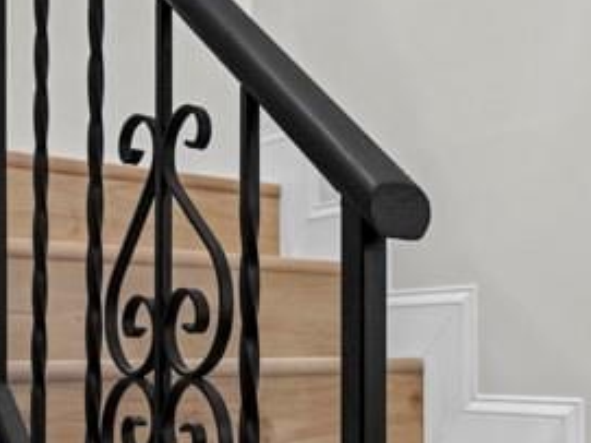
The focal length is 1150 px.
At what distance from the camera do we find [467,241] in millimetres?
1998

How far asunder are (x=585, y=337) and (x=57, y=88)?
1.64 meters

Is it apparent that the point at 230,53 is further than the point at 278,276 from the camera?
No

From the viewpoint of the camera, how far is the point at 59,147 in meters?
2.90

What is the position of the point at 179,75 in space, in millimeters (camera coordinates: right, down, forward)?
(-304, -387, 3066)

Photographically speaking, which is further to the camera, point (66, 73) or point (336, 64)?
point (66, 73)

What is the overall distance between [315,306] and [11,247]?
0.55m

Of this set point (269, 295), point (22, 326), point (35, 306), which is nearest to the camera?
point (35, 306)

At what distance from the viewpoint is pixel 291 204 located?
96.9 inches

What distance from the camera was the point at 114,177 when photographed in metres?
2.22

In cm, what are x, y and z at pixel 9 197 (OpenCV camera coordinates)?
(-50, -4, 206)

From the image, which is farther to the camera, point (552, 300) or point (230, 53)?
point (552, 300)

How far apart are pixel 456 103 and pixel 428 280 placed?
33cm

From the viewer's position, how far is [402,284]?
7.10 feet

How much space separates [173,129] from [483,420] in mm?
988

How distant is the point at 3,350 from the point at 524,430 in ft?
2.78

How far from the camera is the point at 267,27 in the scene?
260cm

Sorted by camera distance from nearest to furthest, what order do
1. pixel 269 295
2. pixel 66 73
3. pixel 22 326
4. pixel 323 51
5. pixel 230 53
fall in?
pixel 230 53, pixel 22 326, pixel 269 295, pixel 323 51, pixel 66 73

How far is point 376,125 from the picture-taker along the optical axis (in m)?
2.23

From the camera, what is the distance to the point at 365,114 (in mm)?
2262

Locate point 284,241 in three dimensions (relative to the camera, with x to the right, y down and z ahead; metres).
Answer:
(-0.02, 0.04, 2.47)

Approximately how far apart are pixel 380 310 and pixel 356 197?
10 centimetres

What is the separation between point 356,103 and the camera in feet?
7.51
